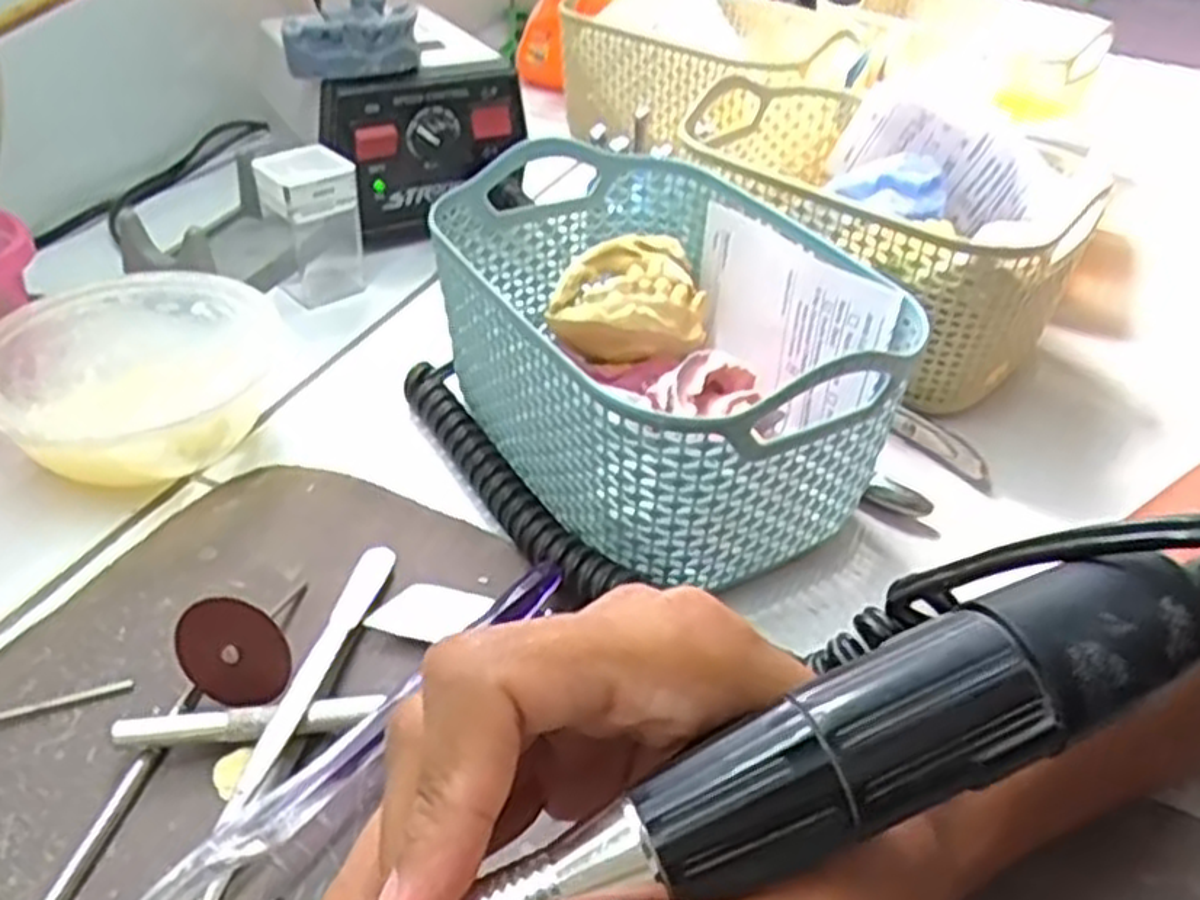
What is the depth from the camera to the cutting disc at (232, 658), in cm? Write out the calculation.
Opposite edges: (174, 651), (290, 651)
Actual size parallel to the image plane ≈ 3.2 cm
Size in pixels = 290 - 174 = 116 px
Focal length ≈ 980 px
Distance = focal length × actual size / size in pixels = 980 × 3.2 / 116 = 27.0 cm
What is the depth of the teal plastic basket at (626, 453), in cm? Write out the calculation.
Opposite edges: (429, 221), (871, 479)
Actual size parallel to the image plane ≈ 18.5 cm
Size in pixels = √((871 - 429)² + (479 - 221)²) = 512 px
Distance = focal length × actual size / size in pixels = 980 × 18.5 / 512 = 35.4 cm
